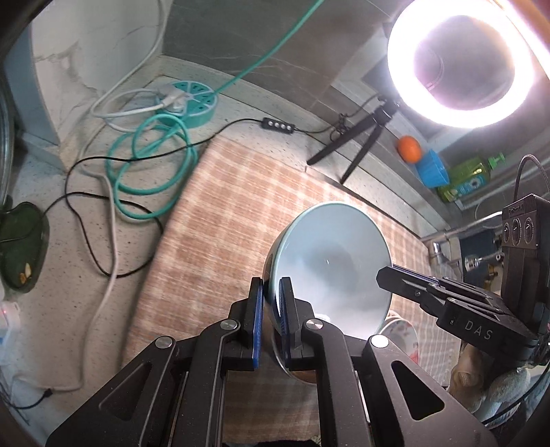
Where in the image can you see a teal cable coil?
[151,172]

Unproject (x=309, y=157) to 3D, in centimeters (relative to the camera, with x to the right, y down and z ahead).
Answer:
(7.8, -14.6, 41.5)

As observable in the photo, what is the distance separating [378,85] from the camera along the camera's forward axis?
0.39m

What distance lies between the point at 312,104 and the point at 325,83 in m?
0.06

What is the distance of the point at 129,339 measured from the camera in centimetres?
16.5

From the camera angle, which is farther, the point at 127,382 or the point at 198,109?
the point at 198,109

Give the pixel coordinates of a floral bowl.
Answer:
(402,334)

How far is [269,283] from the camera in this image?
112 millimetres

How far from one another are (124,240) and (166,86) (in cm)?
26.7

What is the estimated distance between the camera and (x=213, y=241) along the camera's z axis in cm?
24.5

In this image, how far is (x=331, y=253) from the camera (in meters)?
0.16

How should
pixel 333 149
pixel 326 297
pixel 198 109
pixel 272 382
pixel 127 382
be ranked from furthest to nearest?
pixel 333 149 → pixel 198 109 → pixel 272 382 → pixel 326 297 → pixel 127 382

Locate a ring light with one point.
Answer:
(461, 62)

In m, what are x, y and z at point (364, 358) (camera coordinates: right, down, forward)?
(0.035, 0.049, 0.063)

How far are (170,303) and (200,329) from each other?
44 mm

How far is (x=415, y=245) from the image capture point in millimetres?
440

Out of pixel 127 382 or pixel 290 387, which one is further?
pixel 290 387

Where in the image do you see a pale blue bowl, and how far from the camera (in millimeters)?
(330, 261), 165 millimeters

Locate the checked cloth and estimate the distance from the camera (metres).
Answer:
(234, 206), 0.272 metres

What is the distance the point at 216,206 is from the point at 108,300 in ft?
0.62

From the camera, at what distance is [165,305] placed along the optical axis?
0.20 m

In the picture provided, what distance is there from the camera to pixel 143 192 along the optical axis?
0.820ft
